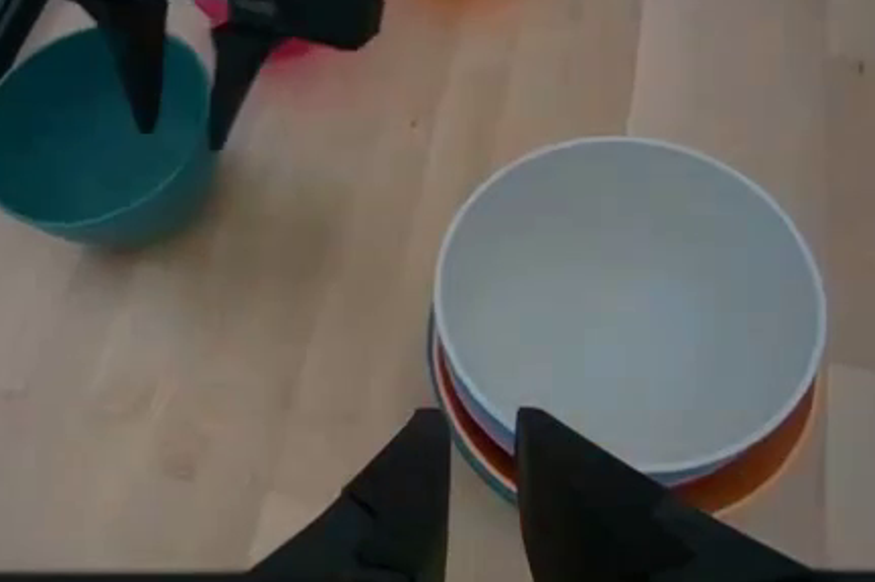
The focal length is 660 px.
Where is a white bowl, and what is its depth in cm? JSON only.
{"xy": [632, 291], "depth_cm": 28.9}
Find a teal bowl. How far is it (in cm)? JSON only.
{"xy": [104, 185], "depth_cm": 44.6}
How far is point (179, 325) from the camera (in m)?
0.419
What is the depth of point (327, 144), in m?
0.462
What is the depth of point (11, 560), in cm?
37.3
